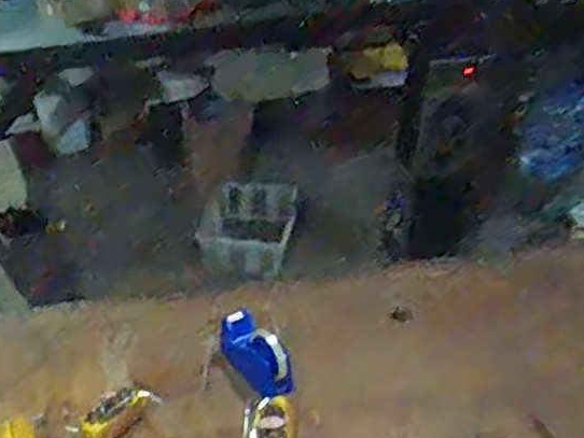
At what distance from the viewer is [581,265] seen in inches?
46.75

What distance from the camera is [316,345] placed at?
136.4cm

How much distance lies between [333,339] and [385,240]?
22.3 centimetres

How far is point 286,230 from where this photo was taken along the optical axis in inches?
53.87

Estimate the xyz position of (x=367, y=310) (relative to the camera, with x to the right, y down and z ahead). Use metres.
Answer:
(0.135, 0.175, 1.372)

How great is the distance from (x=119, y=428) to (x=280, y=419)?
25.8 cm

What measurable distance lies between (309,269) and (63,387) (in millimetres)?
506

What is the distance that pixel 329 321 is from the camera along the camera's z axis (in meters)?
1.379

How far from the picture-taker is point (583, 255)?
46.35 inches

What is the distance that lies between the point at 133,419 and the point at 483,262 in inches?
24.78

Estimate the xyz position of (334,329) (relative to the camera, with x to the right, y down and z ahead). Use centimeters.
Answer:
(7.5, 21.1, 136.5)

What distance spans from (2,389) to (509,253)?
876 millimetres

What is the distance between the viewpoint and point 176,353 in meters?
1.274

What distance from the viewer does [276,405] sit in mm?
1164

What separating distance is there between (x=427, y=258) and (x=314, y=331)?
25.5cm

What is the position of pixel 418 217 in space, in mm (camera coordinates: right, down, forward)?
(197, 3, 1225)

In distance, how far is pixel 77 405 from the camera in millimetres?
1176

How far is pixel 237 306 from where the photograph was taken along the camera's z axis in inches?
54.11
